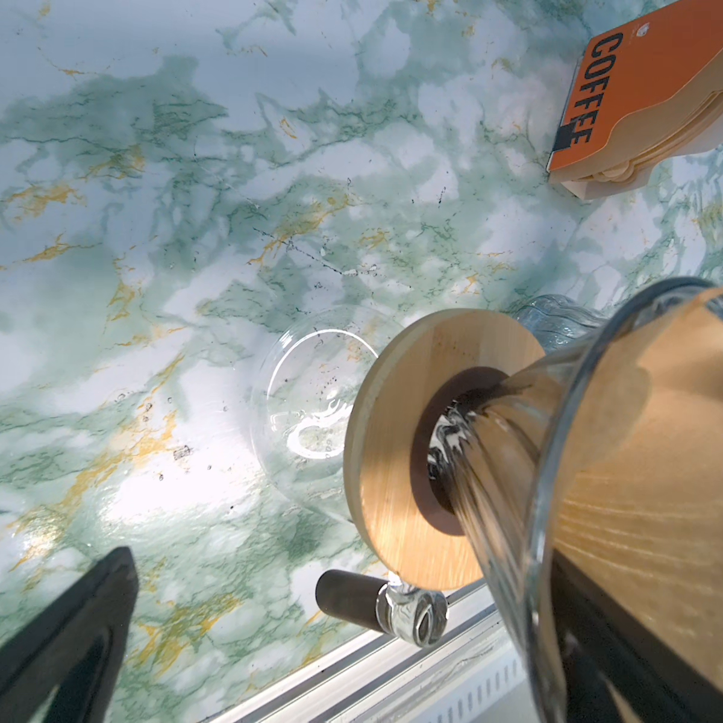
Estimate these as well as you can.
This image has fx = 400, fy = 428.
1. Forward distance along the gripper's pointing direction, fingertips to the wooden collar near x=404, y=450? No need to be exact.
5cm
2. What's the left-right separation from the fingertips to the wooden collar near x=404, y=450? No need to be exact.
3cm to the right
